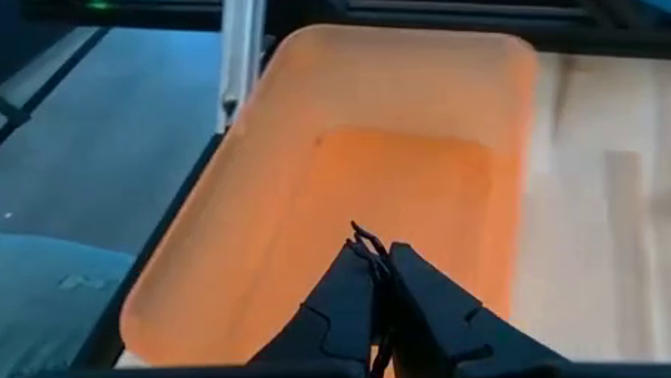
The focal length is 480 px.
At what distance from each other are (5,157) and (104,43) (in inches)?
24.17

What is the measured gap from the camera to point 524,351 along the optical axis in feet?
0.201

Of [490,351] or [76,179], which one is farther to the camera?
[76,179]

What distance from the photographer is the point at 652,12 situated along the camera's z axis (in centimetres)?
28.2

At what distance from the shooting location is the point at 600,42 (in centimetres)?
30.5

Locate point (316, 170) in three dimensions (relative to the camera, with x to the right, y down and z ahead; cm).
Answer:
(-1.1, -1.1, 28.4)

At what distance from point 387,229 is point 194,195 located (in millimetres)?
102

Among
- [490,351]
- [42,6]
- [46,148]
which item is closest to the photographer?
[490,351]

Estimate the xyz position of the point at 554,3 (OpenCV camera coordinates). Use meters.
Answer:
(0.153, -0.129, 0.330)

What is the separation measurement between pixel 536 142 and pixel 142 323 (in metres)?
0.224

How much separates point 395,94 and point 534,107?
0.302 feet

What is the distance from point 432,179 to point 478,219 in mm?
35

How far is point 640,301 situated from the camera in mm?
210

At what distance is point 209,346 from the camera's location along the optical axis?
20.9cm

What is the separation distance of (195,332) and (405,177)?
13.6 centimetres

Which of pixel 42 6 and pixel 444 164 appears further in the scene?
pixel 42 6

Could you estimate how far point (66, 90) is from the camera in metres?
1.766

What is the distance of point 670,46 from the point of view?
11.52 inches

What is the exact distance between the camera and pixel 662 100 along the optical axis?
279 mm

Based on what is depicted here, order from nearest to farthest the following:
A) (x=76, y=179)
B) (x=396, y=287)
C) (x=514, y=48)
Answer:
(x=396, y=287) → (x=514, y=48) → (x=76, y=179)

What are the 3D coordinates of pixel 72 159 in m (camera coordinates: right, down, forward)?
(-0.827, -0.092, 1.513)

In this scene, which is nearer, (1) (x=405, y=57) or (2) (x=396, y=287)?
(2) (x=396, y=287)

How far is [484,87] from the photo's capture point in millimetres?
246
